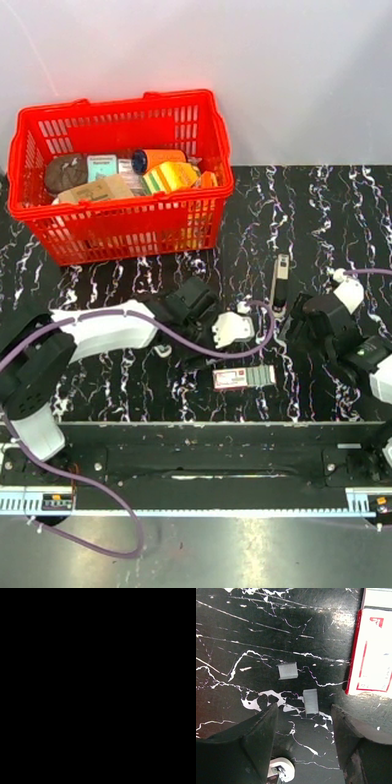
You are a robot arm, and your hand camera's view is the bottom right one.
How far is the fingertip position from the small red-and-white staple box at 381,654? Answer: 8.0 cm.
